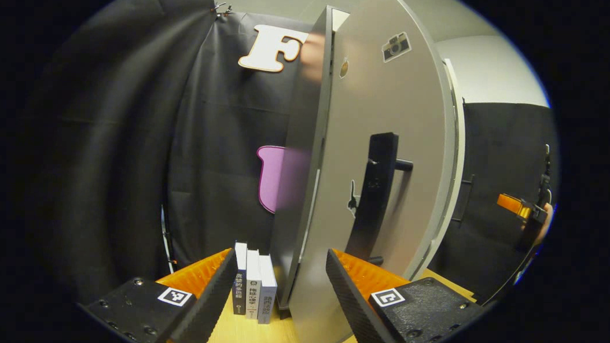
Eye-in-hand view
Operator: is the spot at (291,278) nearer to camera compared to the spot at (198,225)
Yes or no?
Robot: yes
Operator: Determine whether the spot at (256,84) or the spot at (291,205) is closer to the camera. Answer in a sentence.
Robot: The spot at (291,205) sits closer.
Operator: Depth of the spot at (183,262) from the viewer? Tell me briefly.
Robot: 45.2 cm or so.
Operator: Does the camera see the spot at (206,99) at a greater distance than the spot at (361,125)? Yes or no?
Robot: yes
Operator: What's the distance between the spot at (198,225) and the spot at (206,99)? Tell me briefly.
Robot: ~46.0 cm
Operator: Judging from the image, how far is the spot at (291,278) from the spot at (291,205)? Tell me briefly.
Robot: 15.5 cm or so.
